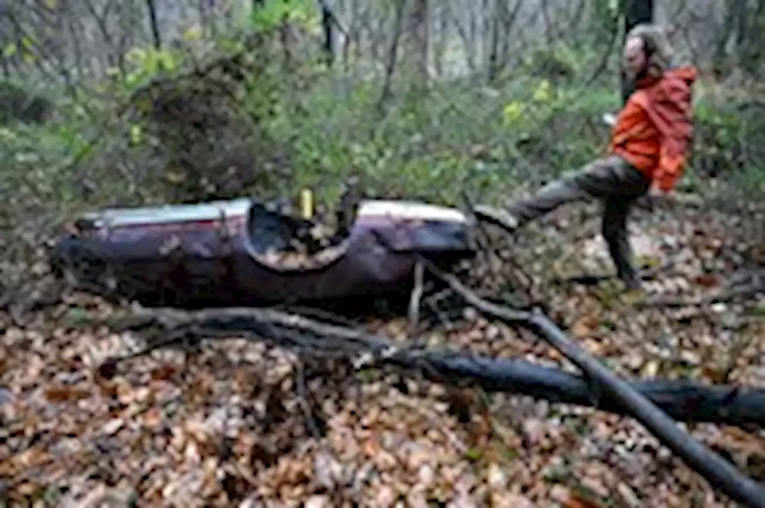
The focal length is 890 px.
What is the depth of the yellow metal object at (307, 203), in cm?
618.0
